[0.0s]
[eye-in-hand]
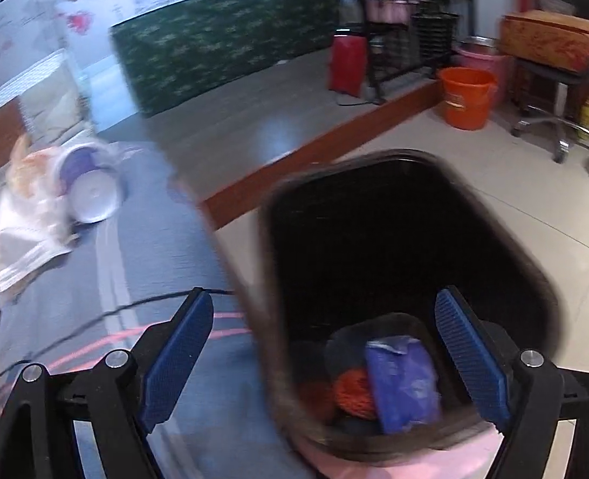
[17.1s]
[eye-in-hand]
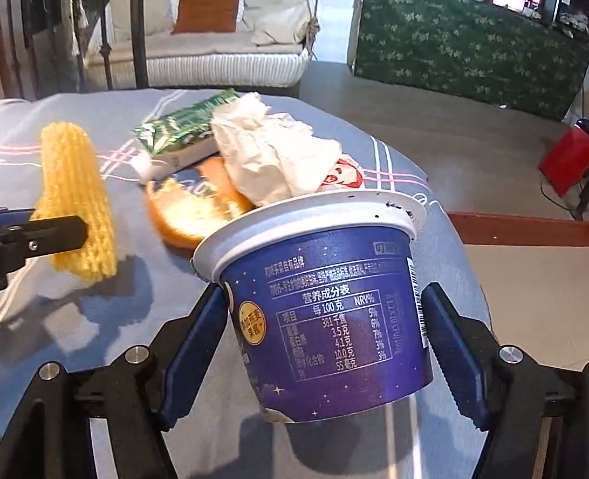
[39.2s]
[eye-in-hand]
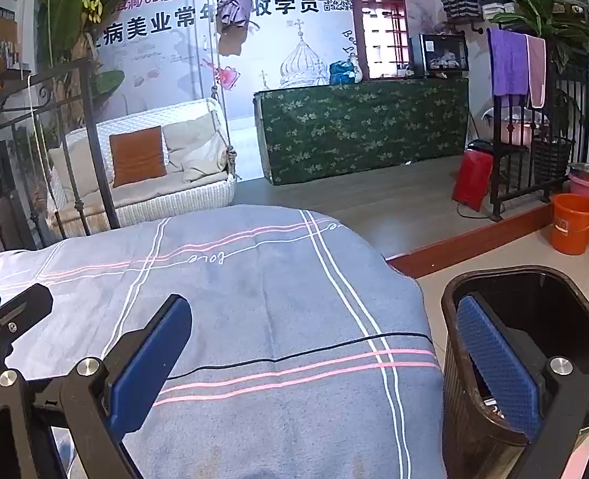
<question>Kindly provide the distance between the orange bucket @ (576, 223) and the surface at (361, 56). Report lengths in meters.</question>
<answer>2.24 m.</answer>
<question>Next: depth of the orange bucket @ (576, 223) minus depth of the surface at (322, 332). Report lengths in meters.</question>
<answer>0.86 m.</answer>
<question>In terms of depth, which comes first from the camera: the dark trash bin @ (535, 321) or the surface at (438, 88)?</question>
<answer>The dark trash bin @ (535, 321).</answer>
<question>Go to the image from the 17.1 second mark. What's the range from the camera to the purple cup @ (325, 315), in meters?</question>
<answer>0.09 m.</answer>
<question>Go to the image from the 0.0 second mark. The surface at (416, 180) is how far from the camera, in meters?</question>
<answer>0.35 m.</answer>
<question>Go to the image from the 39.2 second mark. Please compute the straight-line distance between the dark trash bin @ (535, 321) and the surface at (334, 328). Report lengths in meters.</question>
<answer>0.35 m.</answer>
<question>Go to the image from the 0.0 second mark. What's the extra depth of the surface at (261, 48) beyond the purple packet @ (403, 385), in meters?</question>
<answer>1.84 m.</answer>
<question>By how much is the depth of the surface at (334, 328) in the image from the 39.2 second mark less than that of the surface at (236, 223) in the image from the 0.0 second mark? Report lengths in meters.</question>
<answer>0.94 m.</answer>
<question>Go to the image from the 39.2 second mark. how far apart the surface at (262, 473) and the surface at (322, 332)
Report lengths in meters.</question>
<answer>0.16 m.</answer>
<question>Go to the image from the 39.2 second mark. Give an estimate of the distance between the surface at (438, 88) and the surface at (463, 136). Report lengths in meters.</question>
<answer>0.51 m.</answer>
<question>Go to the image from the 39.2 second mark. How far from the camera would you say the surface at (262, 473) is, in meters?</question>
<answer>0.20 m.</answer>
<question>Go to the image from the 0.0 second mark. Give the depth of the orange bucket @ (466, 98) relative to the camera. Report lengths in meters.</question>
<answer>1.28 m.</answer>
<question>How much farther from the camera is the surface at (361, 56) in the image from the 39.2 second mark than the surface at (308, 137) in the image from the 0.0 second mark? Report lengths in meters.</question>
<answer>1.23 m.</answer>
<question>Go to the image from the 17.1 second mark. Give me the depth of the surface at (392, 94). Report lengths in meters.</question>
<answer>1.83 m.</answer>
